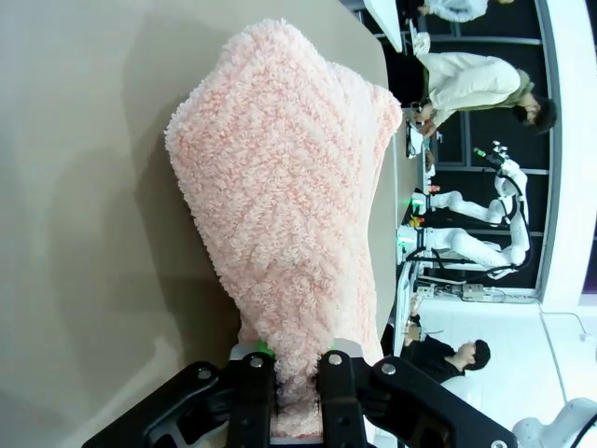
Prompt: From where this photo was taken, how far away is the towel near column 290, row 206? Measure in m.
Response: 0.111

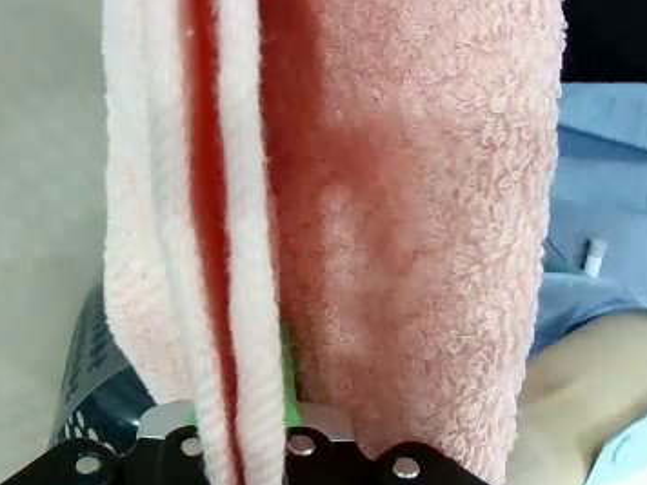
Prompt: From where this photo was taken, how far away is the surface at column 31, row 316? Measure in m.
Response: 0.485

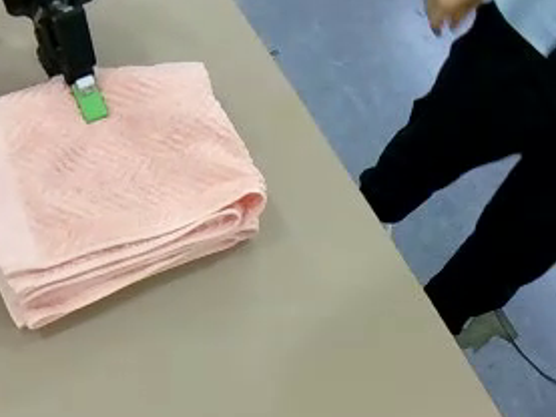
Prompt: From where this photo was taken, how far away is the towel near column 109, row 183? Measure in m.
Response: 0.615

